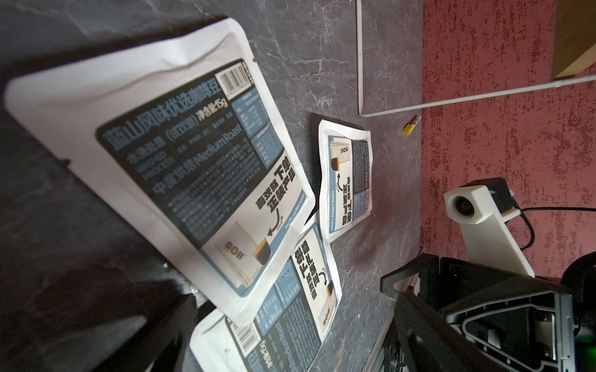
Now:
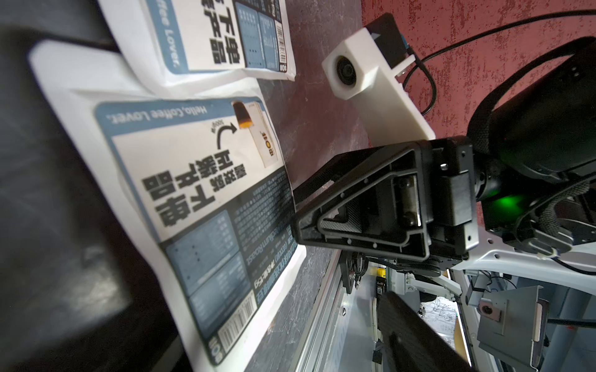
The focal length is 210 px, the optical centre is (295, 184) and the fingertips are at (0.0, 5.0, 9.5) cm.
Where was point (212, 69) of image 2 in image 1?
[340, 228]
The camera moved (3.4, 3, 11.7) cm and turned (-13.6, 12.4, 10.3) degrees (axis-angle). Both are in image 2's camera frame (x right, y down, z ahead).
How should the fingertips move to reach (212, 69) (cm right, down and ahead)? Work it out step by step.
Match in image 1: (340, 228)
Lens distortion: small, but non-square pixels can throw off triangulation
Estimated depth ~ 8.4 cm
Right of the camera ~ -3.3 cm
Down from the camera ~ -4.3 cm
From the fingertips = (right, down, depth) - fingertips = (-3.3, -4.3, 8.4) - (0.0, 5.0, 9.5) = (-3.3, -9.3, -1.1) cm
If I closed now, would that point be between the fingertips? no
